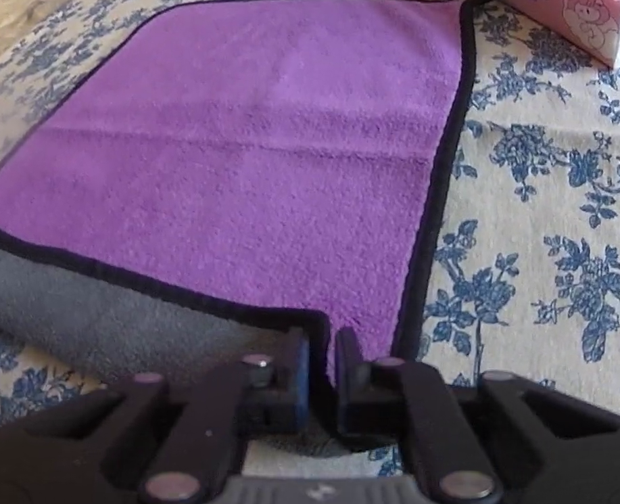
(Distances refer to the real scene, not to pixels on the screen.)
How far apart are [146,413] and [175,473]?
0.019m

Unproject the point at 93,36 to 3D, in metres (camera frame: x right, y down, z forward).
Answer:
(-0.216, -0.209, 0.429)

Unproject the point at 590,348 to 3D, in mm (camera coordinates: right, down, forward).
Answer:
(108, 39, 170)

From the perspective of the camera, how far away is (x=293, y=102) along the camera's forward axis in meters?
0.282

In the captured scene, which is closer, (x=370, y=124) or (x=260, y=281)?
(x=260, y=281)

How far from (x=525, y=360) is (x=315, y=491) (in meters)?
0.141

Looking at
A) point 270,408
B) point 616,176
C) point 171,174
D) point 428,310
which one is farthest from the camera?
point 171,174

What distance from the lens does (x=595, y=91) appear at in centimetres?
26.1

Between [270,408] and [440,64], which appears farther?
[440,64]

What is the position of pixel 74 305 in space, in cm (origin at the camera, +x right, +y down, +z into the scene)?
(-10.7, 2.5, 20.8)

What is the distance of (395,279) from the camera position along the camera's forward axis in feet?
0.659

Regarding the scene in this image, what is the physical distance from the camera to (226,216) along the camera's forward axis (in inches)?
9.36

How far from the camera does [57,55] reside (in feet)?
1.376

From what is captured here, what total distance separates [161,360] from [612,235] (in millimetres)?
198

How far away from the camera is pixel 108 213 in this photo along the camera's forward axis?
25.4 cm

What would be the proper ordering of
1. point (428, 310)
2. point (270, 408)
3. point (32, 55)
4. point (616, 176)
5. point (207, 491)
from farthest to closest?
point (32, 55)
point (616, 176)
point (428, 310)
point (270, 408)
point (207, 491)

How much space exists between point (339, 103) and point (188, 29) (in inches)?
7.38

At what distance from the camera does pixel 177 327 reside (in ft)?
0.634

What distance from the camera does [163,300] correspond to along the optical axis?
0.675 ft

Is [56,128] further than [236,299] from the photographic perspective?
Yes

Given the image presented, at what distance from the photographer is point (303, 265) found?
0.696ft

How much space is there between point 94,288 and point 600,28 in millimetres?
329

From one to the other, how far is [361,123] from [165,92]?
0.144 m
